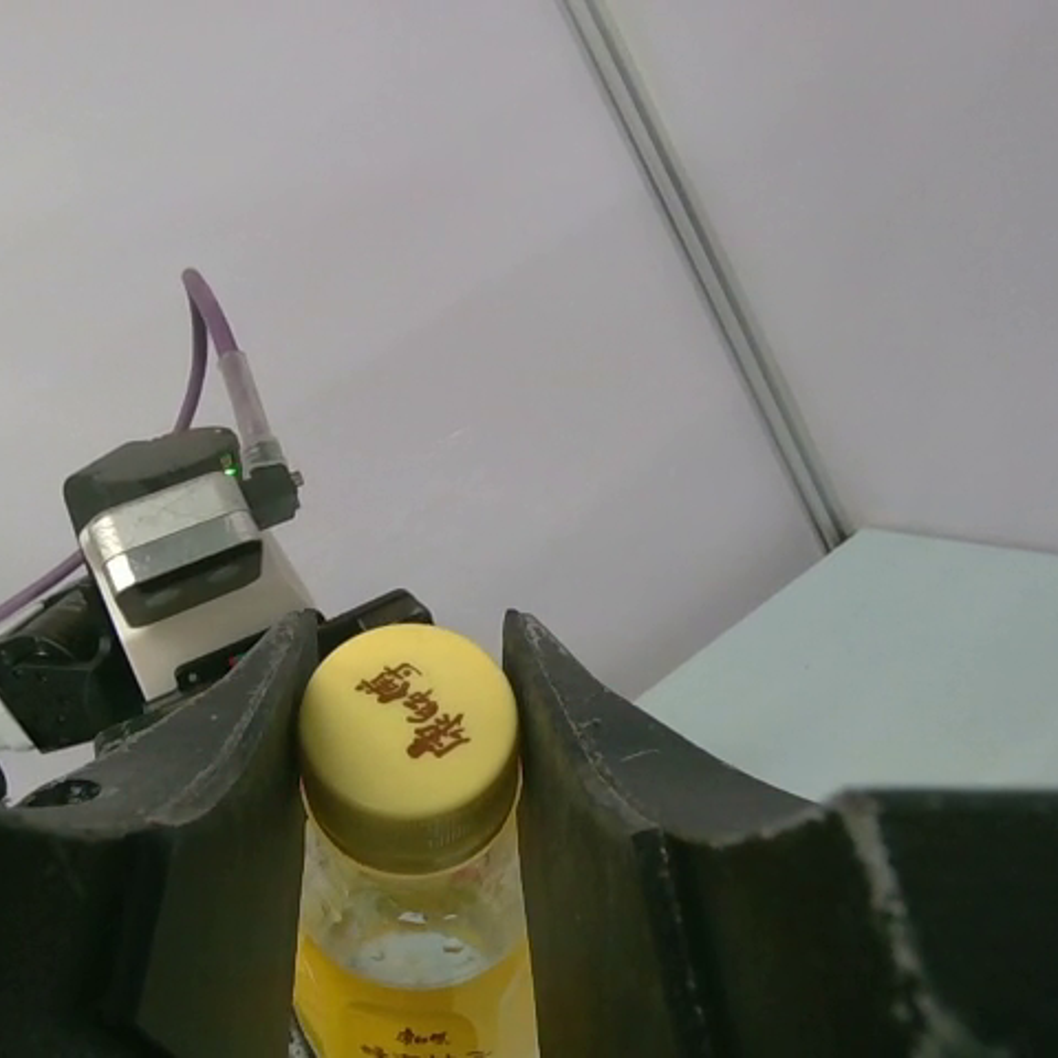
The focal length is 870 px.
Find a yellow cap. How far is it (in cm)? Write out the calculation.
Pixel: (406, 726)
Opposite edges: (408, 624), (408, 871)
Apparent size = 871 - 624 = 247 px
Physical size: about 3.3 cm
Distance from the camera = focal length * physical size / apparent size = 870 * 3.3 / 247 = 11.6 cm
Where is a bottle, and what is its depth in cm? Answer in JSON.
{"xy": [413, 931], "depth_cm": 12.8}
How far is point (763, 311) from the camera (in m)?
0.901
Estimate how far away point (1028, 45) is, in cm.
54.0
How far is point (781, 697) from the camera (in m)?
0.776
